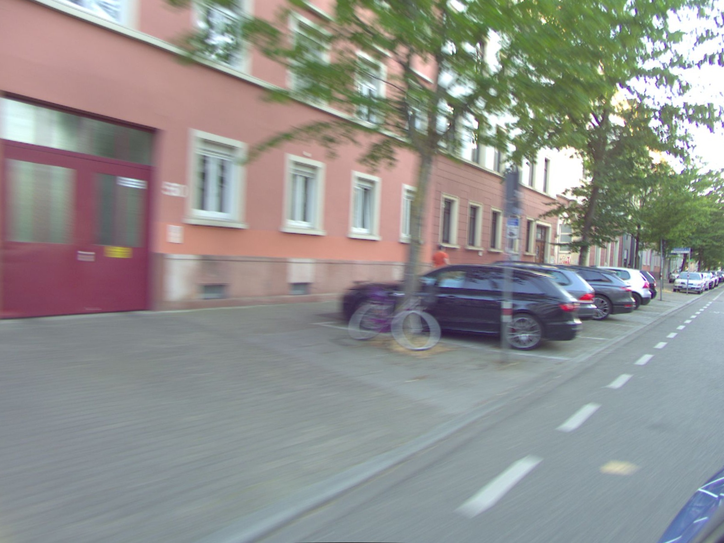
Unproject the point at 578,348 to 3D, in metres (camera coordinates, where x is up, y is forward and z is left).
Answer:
(-1.35, 8.29, -3.94)

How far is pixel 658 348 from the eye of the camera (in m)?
8.55

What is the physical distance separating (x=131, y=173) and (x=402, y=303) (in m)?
5.73

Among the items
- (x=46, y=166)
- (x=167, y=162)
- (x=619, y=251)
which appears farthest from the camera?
(x=619, y=251)

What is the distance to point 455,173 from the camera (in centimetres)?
1771

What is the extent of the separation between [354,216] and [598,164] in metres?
7.86

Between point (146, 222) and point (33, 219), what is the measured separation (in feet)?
6.19

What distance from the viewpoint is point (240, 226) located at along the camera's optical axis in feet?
33.9

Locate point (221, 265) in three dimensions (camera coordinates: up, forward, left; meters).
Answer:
(0.12, 9.97, 3.14)

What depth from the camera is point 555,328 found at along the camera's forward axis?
26.3 ft

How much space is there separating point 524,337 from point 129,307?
748cm

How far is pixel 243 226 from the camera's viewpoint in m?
10.4

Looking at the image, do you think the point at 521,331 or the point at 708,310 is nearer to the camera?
the point at 521,331

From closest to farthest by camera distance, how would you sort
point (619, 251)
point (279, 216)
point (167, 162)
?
1. point (167, 162)
2. point (279, 216)
3. point (619, 251)

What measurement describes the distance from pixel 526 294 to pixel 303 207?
6.61 meters

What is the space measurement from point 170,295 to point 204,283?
85cm

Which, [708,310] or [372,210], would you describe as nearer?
[372,210]

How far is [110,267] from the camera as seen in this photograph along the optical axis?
330 inches

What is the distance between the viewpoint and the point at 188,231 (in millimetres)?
9321

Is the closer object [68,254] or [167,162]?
[68,254]

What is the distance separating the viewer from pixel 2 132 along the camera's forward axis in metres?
6.99

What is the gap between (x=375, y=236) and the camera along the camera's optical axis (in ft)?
45.8

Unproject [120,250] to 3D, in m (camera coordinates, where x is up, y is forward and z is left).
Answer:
(0.38, 8.50, 4.63)
